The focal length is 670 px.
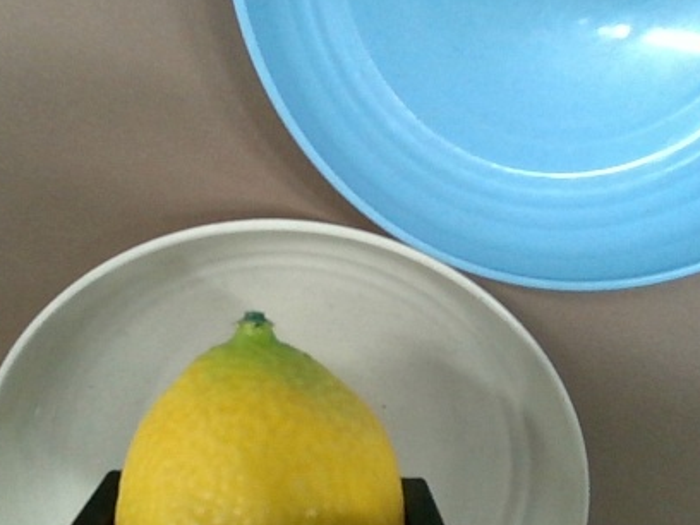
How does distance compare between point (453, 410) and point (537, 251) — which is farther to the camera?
point (453, 410)

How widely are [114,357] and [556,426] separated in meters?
0.143

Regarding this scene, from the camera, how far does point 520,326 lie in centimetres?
20.2

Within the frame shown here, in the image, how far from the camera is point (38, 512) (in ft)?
0.711

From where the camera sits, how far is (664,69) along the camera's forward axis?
19.8 centimetres

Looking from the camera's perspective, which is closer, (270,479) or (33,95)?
(270,479)

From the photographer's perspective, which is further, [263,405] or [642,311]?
[642,311]

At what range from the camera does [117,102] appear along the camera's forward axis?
0.196 m

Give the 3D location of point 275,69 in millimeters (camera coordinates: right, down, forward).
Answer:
(-20, -51, 177)

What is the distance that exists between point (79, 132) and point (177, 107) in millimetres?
31

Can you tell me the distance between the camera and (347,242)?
19.7 cm

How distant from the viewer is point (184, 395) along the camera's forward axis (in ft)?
0.405

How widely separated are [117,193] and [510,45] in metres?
0.125

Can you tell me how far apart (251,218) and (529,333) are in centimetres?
9.8

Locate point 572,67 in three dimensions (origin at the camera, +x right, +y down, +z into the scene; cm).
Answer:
(6.4, -5.6, 19.7)

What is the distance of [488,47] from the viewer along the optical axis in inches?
7.64

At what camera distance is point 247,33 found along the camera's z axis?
6.58 inches

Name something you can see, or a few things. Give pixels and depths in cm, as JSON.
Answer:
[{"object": "blue plate", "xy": [546, 45], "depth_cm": 19.5}, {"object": "yellow lemon", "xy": [259, 472], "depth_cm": 11.0}, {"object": "pale beige plate", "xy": [484, 371], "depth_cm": 21.8}]
